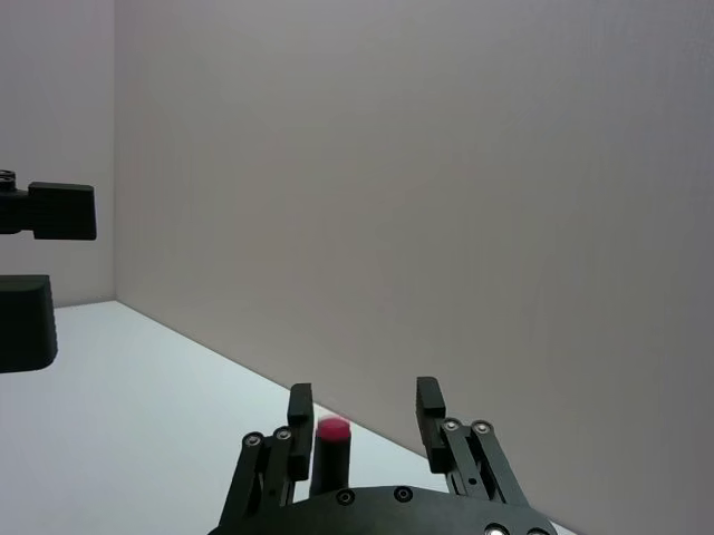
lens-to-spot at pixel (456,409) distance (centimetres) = 44.1
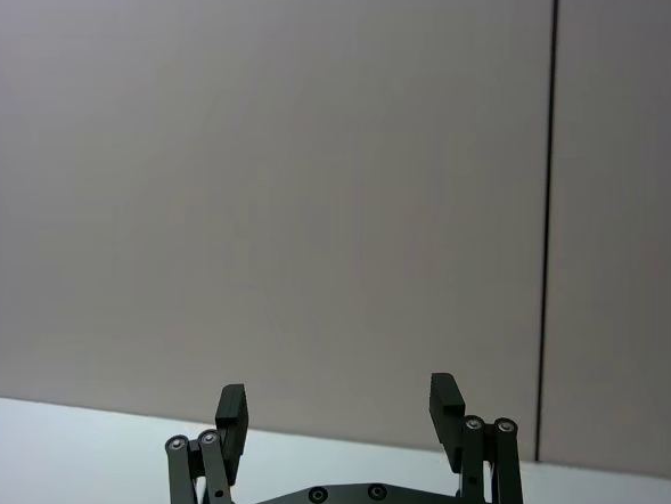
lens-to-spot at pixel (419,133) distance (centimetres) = 47.3
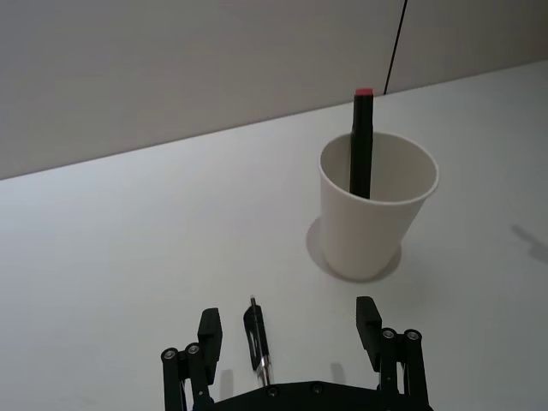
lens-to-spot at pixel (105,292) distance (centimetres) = 32.2
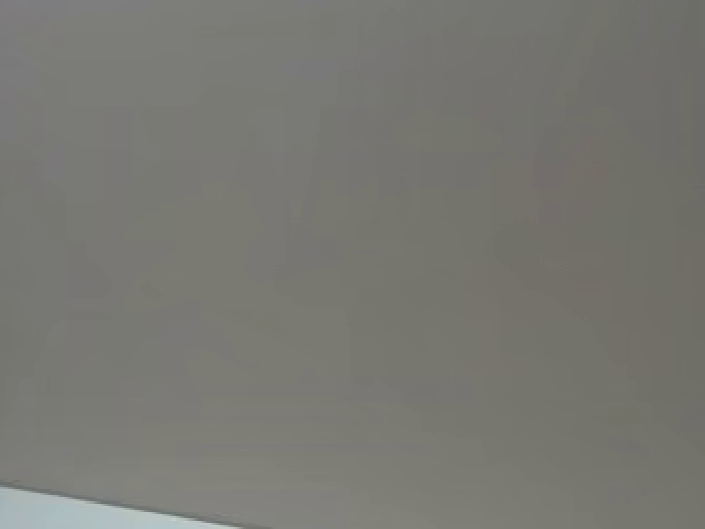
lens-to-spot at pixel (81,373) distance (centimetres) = 66.9
